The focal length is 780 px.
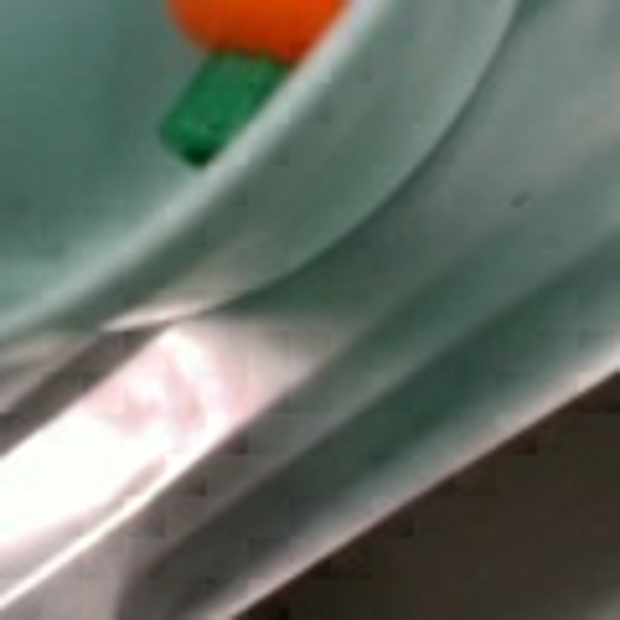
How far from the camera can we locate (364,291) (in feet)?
0.321

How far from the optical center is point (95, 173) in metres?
0.120

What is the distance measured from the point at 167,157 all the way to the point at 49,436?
45 mm

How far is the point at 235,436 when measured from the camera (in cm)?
10.2

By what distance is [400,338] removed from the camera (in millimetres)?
94

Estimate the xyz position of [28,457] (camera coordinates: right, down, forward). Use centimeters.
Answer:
(-4.5, 1.8, 11.6)

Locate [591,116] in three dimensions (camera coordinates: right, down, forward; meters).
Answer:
(0.029, -0.025, 0.090)

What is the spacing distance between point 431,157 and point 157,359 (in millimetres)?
47

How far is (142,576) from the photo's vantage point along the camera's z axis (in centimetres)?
10.3

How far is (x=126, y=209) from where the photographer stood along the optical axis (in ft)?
0.381

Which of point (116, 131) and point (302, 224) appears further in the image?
point (116, 131)

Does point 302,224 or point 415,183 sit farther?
point 415,183

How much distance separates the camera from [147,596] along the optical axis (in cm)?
10.2

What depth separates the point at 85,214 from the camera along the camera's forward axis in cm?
11.7

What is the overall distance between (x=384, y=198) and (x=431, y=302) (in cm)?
1.4

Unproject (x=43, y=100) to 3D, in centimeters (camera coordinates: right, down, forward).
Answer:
(-4.6, -3.7, 12.5)

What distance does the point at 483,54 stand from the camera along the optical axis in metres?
0.077

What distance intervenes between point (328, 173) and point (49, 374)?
0.071m

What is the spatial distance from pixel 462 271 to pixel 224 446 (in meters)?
0.038

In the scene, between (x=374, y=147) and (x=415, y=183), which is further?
(x=415, y=183)
